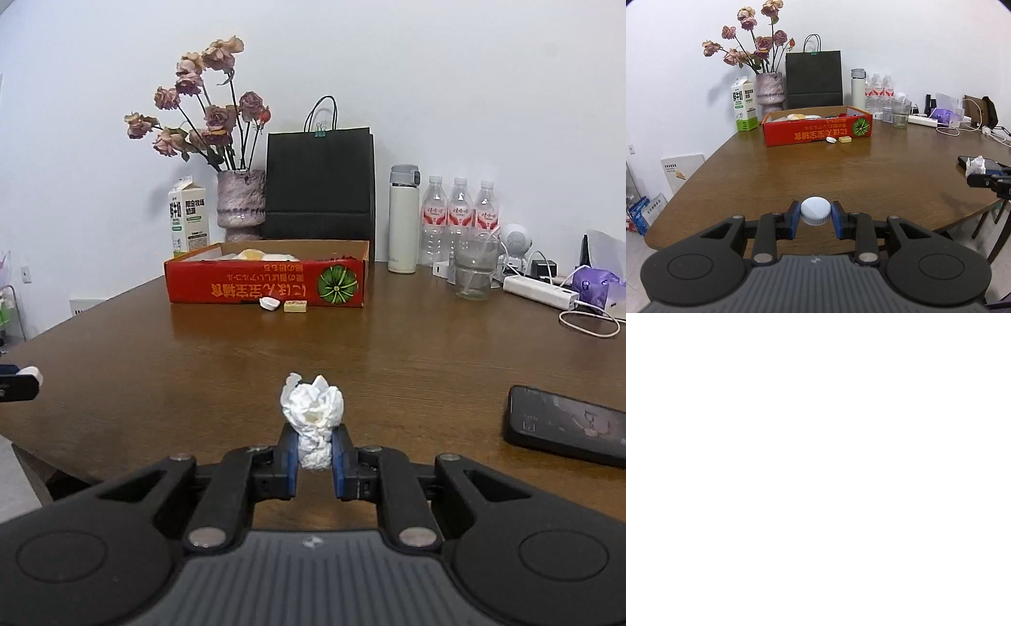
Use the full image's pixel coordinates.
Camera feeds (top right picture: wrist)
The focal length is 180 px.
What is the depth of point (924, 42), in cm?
76.0
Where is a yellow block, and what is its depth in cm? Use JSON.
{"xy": [844, 139], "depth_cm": 50.3}
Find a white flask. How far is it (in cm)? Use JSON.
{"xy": [858, 89], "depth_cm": 74.1}
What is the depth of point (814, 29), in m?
0.732
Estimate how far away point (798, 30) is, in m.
0.728
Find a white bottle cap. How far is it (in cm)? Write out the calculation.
Location: (815, 213)
Edge pixels: (815, 196), (815, 226)
Span in pixels = 226 - 196 = 30 px
Physical span ≈ 2.5 cm
Depth = focal length × physical span / span in pixels = 180 × 2.5 / 30 = 15.0 cm
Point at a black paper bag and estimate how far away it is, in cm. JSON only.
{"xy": [813, 77], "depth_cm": 74.6}
